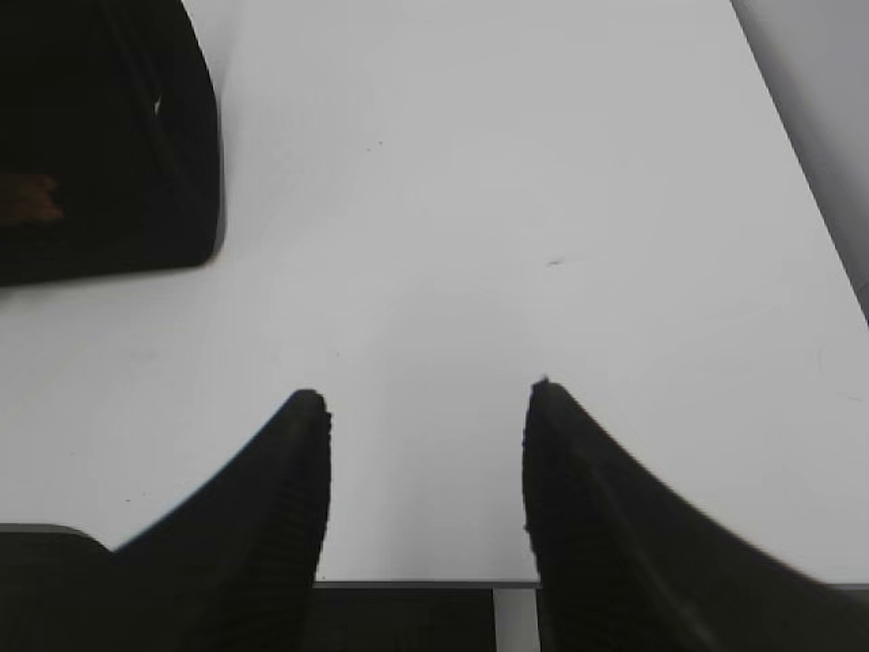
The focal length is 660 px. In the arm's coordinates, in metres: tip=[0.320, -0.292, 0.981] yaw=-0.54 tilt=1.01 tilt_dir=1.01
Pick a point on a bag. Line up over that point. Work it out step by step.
Bag: at (110, 136)
Going straight down, the gripper lands at: (411, 619)
Offset right in the image ≈ -0.144 m
Offset up in the image ≈ 0.196 m
Image right, in the arm's axes = (cos(yaw), sin(yaw)) = (cos(-0.54), sin(-0.54)) = (0.858, -0.514)
Image up, in the arm's axes = (-sin(yaw), cos(yaw)) = (0.514, 0.858)
Move = offset right · image right + offset up · image up = -0.144 · (0.858, -0.514) + 0.196 · (0.514, 0.858) = (-0.023, 0.242) m
Goal = tip + move = (0.320, -0.292) + (-0.023, 0.242) = (0.297, -0.050) m
Length of the move = √((-0.023)² + 0.242²) = 0.243 m
Lined up already (within 0.02 m)? 0.243 ≥ 0.02, so no
